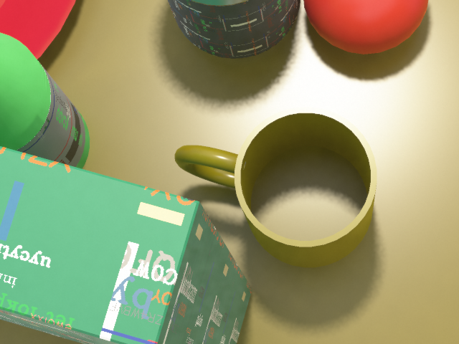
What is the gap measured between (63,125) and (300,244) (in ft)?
0.453

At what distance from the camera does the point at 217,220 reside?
2.614ft

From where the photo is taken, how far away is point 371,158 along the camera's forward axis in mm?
707

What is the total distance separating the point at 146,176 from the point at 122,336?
1.056ft

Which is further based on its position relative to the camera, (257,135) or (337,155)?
(337,155)

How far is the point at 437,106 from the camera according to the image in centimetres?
79.9

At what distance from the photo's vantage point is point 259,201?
0.793 metres

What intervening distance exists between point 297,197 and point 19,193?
0.313 metres

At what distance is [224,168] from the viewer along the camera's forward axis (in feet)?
2.380

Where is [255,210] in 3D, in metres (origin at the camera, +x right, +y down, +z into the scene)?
(0.014, 0.021, 0.792)

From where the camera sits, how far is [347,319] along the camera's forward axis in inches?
30.76

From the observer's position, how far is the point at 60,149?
0.748 m

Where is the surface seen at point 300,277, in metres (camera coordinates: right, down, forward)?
(0.039, 0.058, 0.787)

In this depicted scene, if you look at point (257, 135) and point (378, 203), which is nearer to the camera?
point (257, 135)

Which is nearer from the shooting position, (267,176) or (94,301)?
(94,301)

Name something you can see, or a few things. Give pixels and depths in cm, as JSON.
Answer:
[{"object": "mug", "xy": [297, 183], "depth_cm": 79.3}]

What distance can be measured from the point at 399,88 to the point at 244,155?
131mm

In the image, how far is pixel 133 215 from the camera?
49.4cm
